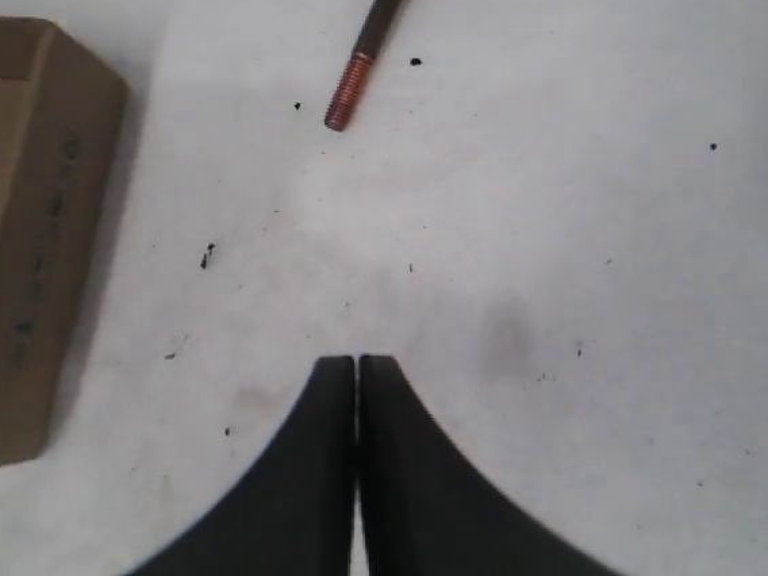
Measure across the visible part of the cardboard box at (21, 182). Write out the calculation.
Actual size ≈ 17.1 cm
Edges: (21, 18), (21, 461)
Size in pixels = 461 - 18 = 443 px
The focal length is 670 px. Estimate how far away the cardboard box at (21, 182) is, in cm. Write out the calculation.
Depth = focal length · actual size / size in pixels = 670 · 17.1 / 443 = 25.9 cm
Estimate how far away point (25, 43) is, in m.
0.270
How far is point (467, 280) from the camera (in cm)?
25.6
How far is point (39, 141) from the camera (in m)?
0.250
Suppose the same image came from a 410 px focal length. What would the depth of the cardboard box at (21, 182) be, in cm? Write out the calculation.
Depth = focal length · actual size / size in pixels = 410 · 17.1 / 443 = 15.8 cm
